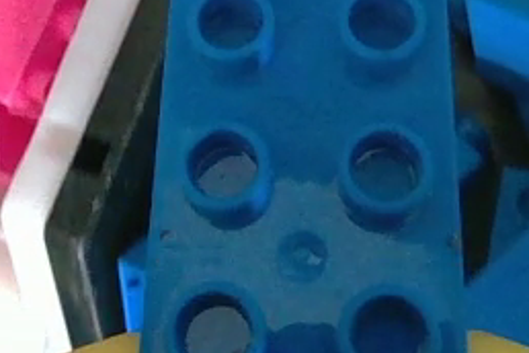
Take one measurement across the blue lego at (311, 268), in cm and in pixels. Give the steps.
Actual size ~ 3.0 cm
Edges: (148, 270), (459, 268)
Size in the image = sqrt((459 - 148)**2 + (270 - 268)**2) = 311 px
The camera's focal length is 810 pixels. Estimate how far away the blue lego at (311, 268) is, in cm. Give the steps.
Depth = focal length * actual size / size in the image = 810 * 3.0 / 311 = 7.8 cm
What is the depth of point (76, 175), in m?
0.151
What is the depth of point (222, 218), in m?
0.078
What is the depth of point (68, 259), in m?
0.151
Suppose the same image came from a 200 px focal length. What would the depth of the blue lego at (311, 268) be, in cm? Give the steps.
Depth = focal length * actual size / size in the image = 200 * 3.0 / 311 = 1.9 cm
